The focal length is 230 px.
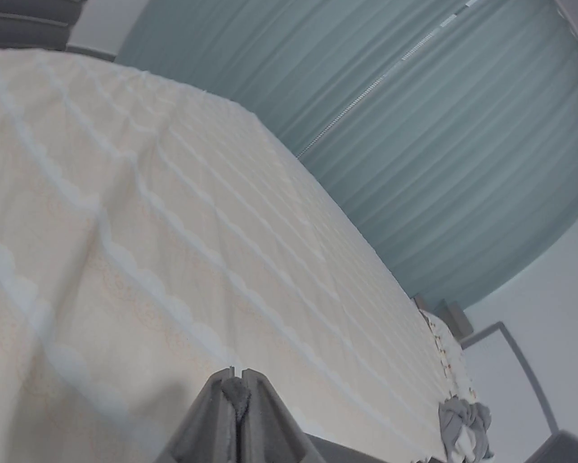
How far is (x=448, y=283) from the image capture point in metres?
1.579

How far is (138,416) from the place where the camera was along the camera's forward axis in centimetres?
8.4

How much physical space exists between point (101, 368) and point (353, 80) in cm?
153.1

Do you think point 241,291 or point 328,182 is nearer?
point 241,291

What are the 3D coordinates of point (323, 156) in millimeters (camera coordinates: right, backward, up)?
(210, -1377, 435)

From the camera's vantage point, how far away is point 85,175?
14.9 cm

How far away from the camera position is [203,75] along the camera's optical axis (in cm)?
130.6

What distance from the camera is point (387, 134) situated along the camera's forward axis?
1290 millimetres

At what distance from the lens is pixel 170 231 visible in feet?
0.635

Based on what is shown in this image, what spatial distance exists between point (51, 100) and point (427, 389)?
995 mm

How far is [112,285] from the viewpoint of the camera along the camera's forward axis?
11.9 centimetres

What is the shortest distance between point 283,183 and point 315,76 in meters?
0.997

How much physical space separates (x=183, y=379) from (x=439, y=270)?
183.0cm

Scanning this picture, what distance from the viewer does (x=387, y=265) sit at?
1573mm

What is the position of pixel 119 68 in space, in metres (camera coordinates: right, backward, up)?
(-0.293, -0.316, 0.318)

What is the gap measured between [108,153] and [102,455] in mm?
247

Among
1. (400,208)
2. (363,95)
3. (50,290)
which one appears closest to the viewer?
(50,290)

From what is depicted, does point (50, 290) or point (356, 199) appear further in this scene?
point (356, 199)

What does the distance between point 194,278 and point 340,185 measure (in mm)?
1335

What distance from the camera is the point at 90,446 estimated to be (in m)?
0.056

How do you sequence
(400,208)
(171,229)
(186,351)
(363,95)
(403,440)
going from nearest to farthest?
(186,351)
(171,229)
(403,440)
(363,95)
(400,208)

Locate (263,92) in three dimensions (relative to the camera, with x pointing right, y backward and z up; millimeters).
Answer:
(-122, -1300, 834)

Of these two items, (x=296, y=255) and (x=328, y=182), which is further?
(x=328, y=182)
